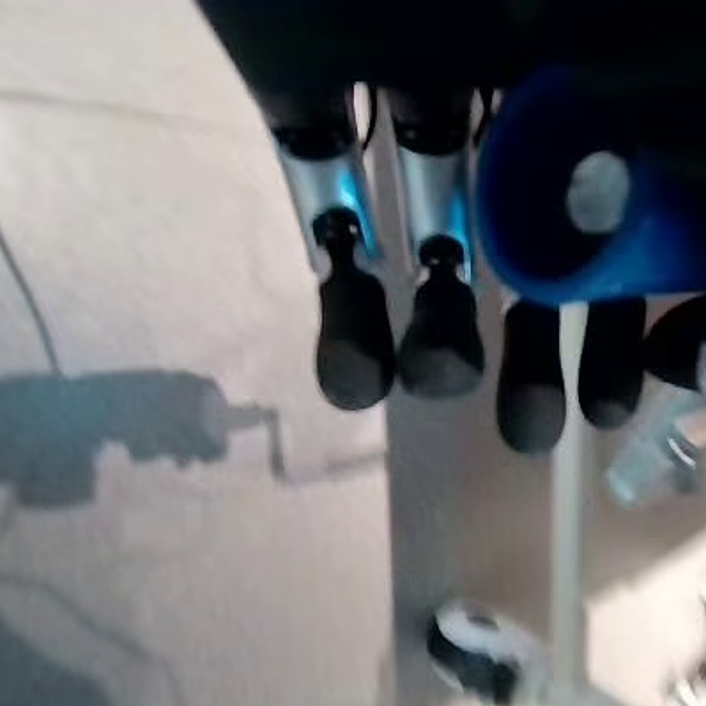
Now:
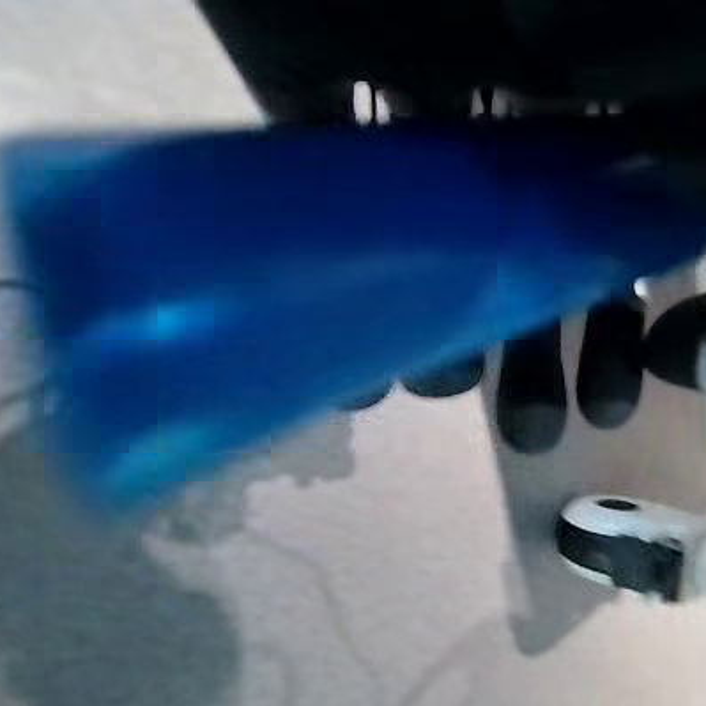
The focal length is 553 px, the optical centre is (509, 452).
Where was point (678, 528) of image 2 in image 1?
[521, 652]
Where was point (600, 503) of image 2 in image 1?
[468, 618]
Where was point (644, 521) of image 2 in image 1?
[497, 641]
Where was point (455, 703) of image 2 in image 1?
out of view
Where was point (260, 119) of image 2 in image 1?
[263, 312]
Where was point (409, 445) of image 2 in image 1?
[322, 555]
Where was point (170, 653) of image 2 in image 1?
out of view
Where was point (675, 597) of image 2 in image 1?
out of view
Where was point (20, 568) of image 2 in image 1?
out of view
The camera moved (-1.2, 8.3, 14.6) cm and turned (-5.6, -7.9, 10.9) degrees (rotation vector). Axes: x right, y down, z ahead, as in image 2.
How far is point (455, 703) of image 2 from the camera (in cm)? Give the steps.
Match in image 1: out of view, so can't triangulate
Depth by eye ≈ 51.5 cm
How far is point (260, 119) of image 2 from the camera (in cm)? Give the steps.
Match in image 1: (263, 312)
Lens distortion: small
Corrected for the turn = (263, 312) rotated by (5.6, 7.9, -10.9) degrees = (318, 304)
Shift in y = 304 - 119 = 185 px
Pixels from centre = 304 - 452 = -148 px
Depth = (focal length · move down - pixels from centre · move ahead) / shift = (553 · 8.3 - (-148) · 14.6) / 185 = (4589.9 - (-2160.8)) / 185 = 6750.7 / 185 = 36.5 cm
